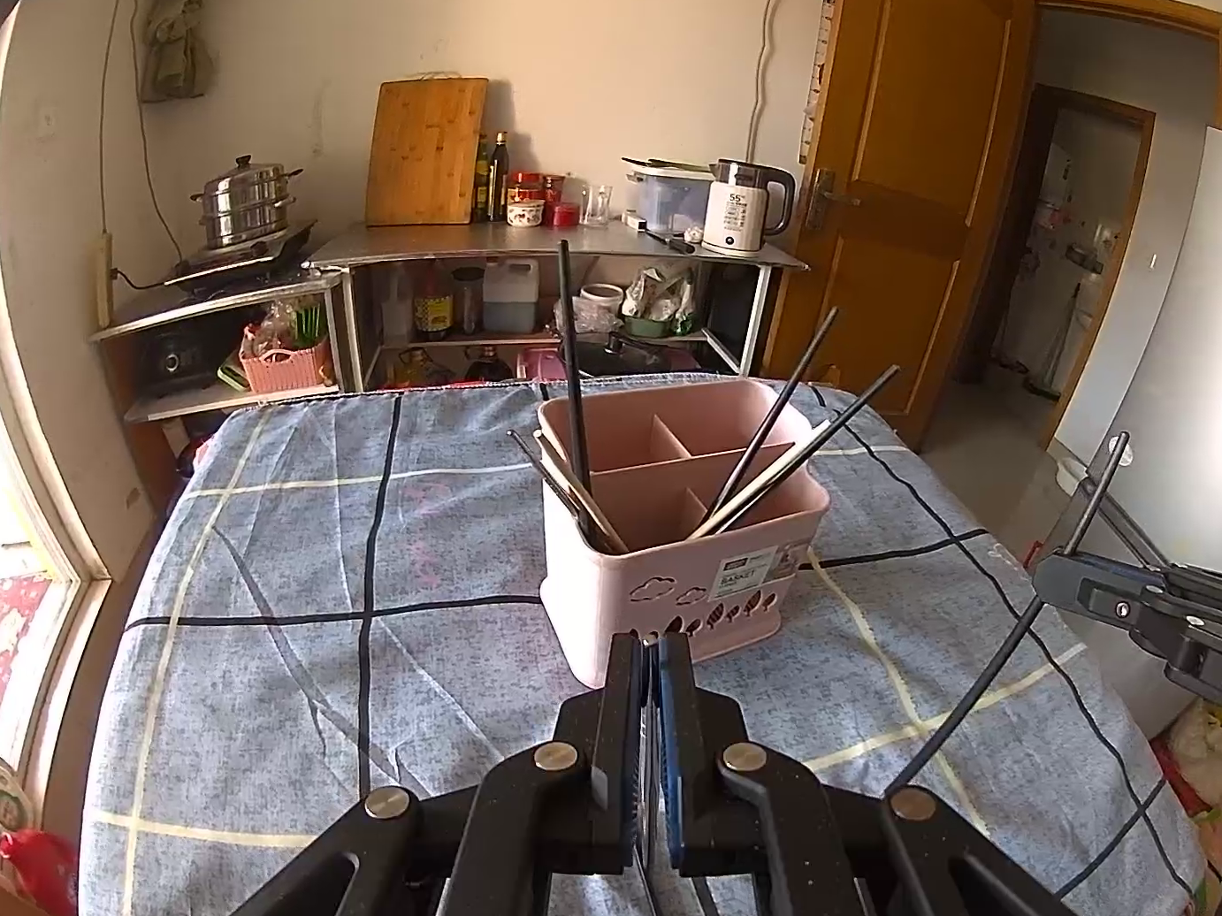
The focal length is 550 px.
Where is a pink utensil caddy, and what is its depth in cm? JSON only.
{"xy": [652, 474], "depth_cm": 28.6}
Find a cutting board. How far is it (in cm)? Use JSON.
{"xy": [426, 123], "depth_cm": 110.8}
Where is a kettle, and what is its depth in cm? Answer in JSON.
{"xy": [736, 214], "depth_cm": 114.8}
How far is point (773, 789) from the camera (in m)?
0.071
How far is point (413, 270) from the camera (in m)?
1.297
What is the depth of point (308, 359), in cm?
104.1
